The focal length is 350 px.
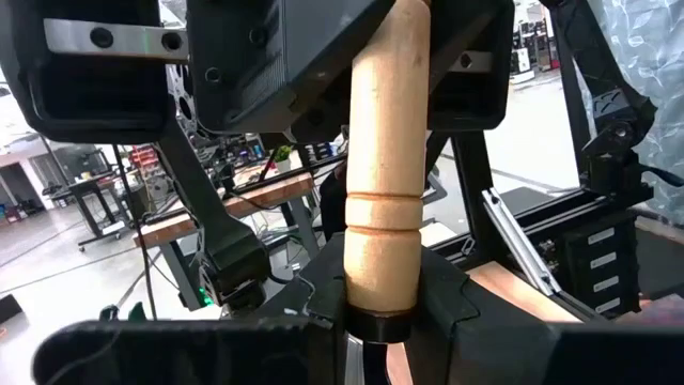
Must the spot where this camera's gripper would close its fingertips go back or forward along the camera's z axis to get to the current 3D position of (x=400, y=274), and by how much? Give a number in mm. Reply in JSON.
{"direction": "back", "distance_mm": 32}

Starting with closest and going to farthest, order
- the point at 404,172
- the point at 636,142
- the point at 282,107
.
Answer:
the point at 404,172 → the point at 282,107 → the point at 636,142

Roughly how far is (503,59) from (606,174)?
0.487m

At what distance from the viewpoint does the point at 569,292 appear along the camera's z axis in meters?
0.535

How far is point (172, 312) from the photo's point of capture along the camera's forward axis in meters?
2.508

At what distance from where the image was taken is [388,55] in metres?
0.075

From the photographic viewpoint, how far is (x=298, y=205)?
1.567m

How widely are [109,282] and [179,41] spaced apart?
4023 millimetres

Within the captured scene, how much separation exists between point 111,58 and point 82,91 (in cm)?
1.6

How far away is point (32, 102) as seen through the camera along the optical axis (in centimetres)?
10.9

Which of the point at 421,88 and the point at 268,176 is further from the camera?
the point at 268,176

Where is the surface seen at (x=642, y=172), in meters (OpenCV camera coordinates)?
(0.457, -0.035, 0.524)

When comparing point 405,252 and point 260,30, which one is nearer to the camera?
point 405,252

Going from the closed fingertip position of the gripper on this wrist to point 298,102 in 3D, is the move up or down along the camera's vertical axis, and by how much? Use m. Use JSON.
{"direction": "up", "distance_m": 0.047}

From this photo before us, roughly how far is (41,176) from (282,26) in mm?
6110

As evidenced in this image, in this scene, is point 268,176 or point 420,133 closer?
point 420,133

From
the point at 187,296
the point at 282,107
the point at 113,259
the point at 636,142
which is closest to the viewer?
the point at 282,107

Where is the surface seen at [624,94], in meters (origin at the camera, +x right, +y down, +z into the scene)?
(0.390, -0.140, 0.476)

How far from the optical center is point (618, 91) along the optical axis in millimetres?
478

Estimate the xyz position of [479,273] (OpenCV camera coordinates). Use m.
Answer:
(0.030, 0.017, 0.077)

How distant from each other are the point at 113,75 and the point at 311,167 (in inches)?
59.70

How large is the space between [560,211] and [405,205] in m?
0.587

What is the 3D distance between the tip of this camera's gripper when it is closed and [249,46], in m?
0.081

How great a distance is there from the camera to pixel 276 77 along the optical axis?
9.8 cm

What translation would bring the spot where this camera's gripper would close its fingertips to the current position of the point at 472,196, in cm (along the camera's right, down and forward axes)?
(17.0, -1.8, 37.5)

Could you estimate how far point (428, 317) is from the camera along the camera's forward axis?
74mm

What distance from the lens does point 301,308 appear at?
66 mm
